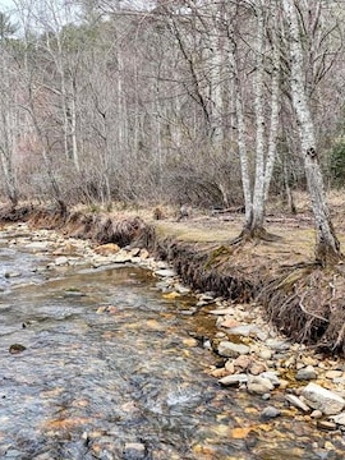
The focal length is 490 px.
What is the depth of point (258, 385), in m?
4.516
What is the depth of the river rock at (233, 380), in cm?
468.2
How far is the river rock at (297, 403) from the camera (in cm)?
417.6
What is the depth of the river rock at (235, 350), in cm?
538.3
